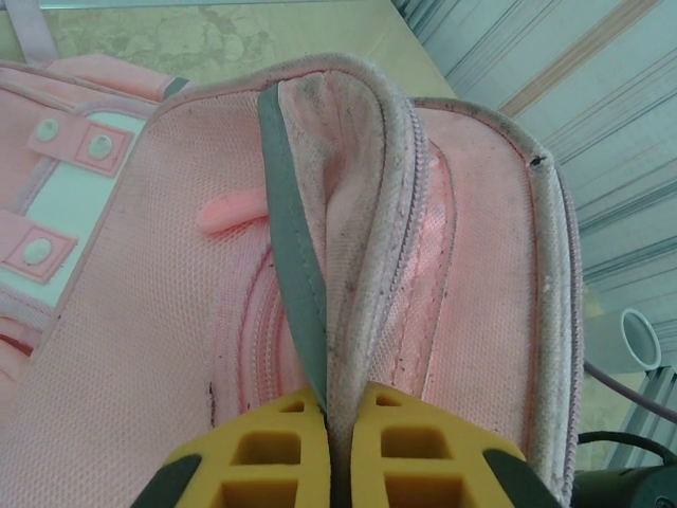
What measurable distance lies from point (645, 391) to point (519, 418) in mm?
683

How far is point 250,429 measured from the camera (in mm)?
71

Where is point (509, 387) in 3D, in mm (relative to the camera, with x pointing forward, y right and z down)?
(94, 40, 31)

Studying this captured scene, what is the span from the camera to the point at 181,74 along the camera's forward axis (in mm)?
421

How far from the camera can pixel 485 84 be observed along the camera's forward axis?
2.238 ft

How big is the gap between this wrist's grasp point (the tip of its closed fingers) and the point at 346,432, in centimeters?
1.8

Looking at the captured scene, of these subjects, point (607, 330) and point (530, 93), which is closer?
point (607, 330)

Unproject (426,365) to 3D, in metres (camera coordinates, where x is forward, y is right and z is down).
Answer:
(0.100, 0.022, 0.028)

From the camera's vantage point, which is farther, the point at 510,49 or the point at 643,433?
the point at 510,49

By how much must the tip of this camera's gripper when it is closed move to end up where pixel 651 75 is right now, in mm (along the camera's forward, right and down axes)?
(434, 409, -261)

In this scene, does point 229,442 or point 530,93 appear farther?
point 530,93

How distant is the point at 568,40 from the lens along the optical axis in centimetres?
57.7

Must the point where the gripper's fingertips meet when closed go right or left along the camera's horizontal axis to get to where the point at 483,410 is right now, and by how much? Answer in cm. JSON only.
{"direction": "right", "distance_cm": 3.3}

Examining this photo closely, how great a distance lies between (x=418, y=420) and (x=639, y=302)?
0.729 meters

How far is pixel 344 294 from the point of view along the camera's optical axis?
0.279ft

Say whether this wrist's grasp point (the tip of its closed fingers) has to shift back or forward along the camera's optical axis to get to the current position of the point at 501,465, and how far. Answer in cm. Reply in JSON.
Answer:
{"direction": "back", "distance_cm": 3.4}

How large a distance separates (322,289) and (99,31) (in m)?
0.439

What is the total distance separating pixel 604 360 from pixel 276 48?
0.561m

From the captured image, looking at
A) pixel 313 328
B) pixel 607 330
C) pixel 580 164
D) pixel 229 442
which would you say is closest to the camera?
pixel 229 442

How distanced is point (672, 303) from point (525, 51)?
43.6cm

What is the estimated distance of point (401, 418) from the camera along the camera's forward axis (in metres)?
0.074

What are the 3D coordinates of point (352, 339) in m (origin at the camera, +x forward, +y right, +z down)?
(0.079, 0.004, 0.017)

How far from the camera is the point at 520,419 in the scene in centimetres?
9.0

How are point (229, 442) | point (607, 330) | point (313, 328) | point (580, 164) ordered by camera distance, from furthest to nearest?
point (580, 164), point (607, 330), point (313, 328), point (229, 442)

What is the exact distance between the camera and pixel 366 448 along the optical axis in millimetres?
65

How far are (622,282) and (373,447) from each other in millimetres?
730

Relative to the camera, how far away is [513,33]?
62.4 cm
